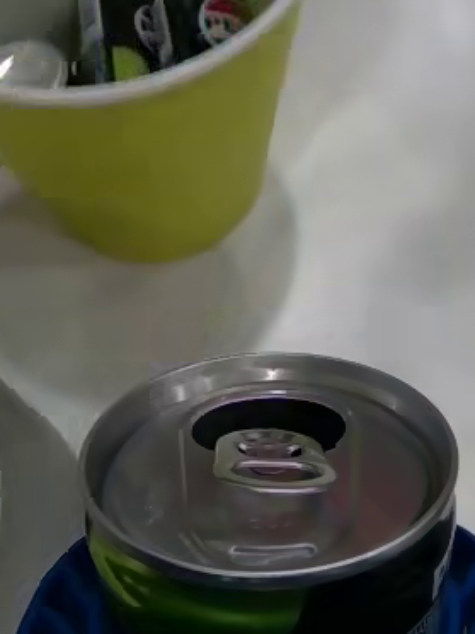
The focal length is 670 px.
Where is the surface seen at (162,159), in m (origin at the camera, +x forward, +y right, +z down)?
(0.316, -0.035, -0.074)

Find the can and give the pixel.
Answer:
[274,536]

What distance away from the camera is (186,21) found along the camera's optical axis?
1.239 ft

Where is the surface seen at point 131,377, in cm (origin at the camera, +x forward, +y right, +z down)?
(43.7, -6.7, 3.9)

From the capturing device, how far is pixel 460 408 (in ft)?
1.401

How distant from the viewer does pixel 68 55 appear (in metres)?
0.414

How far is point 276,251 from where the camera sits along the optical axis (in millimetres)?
459

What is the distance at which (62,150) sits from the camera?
30.0cm

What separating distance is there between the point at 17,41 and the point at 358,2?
26.5 centimetres

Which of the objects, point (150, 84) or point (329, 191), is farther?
point (329, 191)

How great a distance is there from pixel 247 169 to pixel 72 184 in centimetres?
10.6

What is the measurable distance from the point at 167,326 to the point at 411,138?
0.223 meters

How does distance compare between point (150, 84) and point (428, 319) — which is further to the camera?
point (428, 319)

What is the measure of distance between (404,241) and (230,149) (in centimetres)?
16.6

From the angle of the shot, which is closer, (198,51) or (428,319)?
(198,51)

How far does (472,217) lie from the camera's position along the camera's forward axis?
1.521 feet

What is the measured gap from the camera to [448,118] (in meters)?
0.485

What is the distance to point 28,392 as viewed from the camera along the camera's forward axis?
0.436 m
